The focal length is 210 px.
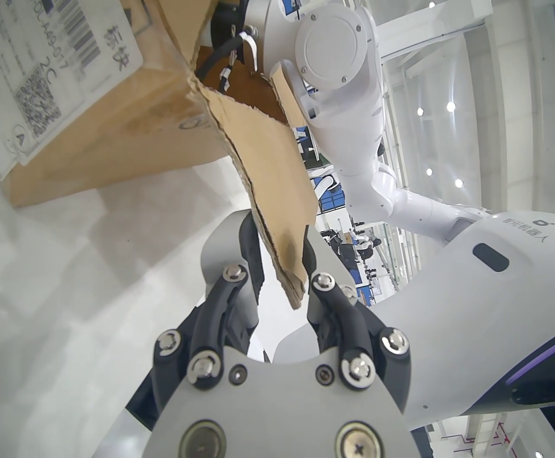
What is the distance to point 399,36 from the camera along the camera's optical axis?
3.452 meters

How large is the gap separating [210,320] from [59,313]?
0.157 m

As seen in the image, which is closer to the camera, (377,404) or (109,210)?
(377,404)

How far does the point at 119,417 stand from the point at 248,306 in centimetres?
18.0

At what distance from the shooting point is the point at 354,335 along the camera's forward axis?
0.217 feet

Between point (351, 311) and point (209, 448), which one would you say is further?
point (351, 311)

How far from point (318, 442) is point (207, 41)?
0.322 meters

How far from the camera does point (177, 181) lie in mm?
297

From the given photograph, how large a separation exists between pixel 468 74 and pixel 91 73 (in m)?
6.006

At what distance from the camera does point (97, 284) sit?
0.549ft

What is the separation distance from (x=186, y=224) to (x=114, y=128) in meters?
0.212

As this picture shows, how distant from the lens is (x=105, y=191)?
0.194 meters

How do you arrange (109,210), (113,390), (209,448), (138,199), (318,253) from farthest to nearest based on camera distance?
(138,199), (109,210), (113,390), (318,253), (209,448)

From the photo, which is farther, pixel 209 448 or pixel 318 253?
pixel 318 253

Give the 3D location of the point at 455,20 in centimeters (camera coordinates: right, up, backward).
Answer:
(284.0, 344.1, -292.0)

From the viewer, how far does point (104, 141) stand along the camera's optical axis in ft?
0.328

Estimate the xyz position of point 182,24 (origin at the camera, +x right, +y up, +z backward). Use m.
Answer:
(-0.034, 0.071, -0.067)

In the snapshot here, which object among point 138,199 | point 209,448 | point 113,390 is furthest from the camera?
point 138,199

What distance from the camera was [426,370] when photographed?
0.923ft

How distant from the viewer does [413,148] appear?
5.559 metres

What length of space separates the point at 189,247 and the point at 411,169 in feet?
22.325

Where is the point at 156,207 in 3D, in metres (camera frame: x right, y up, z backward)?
(-0.153, 0.027, -0.249)

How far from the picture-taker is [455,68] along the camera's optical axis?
3.756 metres
